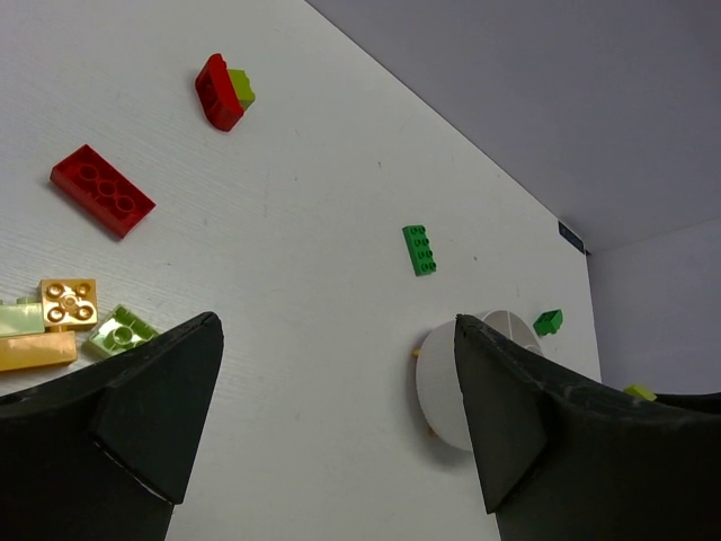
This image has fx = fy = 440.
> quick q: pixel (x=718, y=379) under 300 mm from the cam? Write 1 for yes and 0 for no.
0
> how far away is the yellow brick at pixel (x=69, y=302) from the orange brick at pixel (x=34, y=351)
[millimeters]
38 mm
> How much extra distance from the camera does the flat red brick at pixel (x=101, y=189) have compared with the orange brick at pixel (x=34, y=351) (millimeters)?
63 mm
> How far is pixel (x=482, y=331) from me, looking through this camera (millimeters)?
123 mm
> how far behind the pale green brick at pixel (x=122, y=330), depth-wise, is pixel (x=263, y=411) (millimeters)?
68 mm
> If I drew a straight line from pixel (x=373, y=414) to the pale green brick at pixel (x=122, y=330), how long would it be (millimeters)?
254 mm
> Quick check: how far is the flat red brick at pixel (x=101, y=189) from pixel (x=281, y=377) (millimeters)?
209 mm
